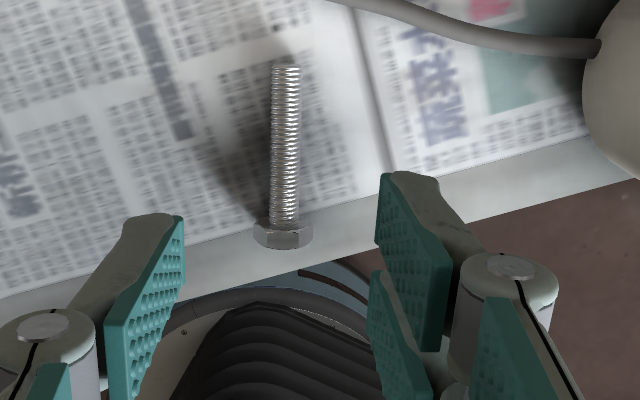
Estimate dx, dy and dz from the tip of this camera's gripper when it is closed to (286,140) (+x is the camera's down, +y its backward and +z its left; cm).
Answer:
(-3.7, -5.0, 0.1)

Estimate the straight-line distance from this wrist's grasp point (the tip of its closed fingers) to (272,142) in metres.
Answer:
0.064

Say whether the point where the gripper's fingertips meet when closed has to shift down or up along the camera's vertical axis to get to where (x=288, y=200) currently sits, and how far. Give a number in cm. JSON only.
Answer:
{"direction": "up", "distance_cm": 1.9}

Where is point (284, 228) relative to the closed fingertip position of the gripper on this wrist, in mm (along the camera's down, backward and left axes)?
(-10, -56, 2)

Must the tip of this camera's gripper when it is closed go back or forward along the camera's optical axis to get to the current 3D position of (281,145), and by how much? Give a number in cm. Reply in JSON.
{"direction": "forward", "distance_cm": 5.0}

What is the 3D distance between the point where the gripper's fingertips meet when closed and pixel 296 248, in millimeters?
56

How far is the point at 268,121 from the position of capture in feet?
0.615

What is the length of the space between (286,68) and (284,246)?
5.5cm

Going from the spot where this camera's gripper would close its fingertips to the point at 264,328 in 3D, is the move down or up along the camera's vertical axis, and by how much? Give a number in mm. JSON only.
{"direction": "down", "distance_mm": 153}

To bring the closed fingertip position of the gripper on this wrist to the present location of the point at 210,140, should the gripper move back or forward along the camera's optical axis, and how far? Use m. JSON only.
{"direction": "forward", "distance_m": 0.060}

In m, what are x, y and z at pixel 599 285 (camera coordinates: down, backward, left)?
(0.167, -1.137, -0.546)

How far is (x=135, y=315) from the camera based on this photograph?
103 millimetres

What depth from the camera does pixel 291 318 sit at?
0.826m

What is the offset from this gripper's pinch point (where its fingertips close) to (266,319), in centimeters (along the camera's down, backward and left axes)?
(14.8, -68.3, 6.5)

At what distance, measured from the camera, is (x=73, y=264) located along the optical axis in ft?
0.662

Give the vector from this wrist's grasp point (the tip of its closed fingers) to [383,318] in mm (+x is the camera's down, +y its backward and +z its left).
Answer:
(7, -1, -23)

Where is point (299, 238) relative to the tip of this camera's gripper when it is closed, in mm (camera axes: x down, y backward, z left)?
(-7, -55, -3)

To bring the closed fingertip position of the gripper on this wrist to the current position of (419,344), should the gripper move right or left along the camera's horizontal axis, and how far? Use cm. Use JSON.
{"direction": "right", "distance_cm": 2.7}
